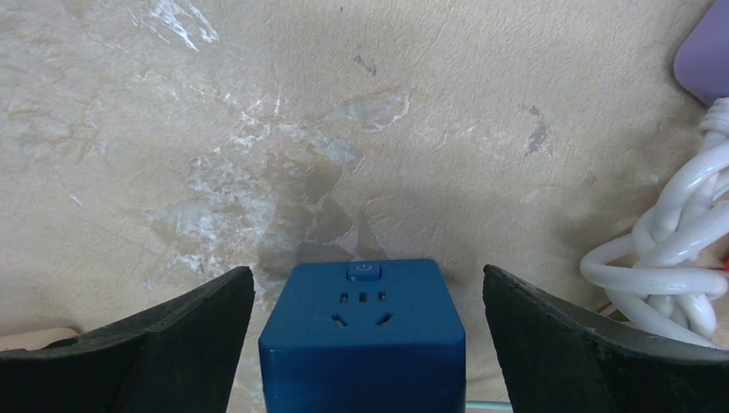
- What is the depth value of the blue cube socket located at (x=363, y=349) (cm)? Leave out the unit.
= 10.2
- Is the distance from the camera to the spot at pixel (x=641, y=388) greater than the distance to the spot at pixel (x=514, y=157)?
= nope
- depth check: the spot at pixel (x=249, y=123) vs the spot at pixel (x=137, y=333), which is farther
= spot at pixel (x=249, y=123)
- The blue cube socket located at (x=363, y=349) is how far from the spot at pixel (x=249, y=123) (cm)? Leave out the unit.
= 9.3
